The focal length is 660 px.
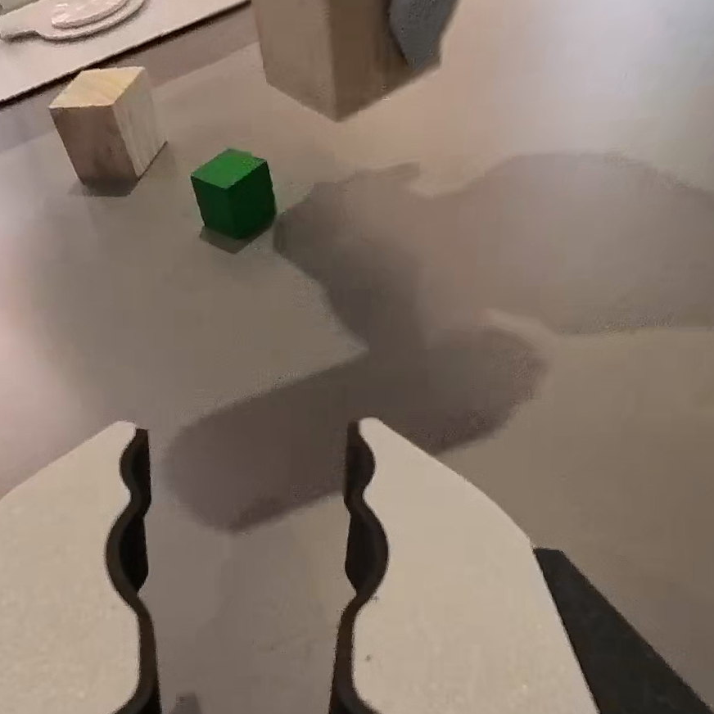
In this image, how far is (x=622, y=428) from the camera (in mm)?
215

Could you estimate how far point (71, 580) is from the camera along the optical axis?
0.254ft

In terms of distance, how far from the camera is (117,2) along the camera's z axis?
51.3 centimetres

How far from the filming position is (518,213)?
0.981ft

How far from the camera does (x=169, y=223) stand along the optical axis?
325 millimetres

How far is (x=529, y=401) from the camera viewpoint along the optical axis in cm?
22.6

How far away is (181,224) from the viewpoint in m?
0.322

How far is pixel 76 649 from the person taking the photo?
0.221 feet
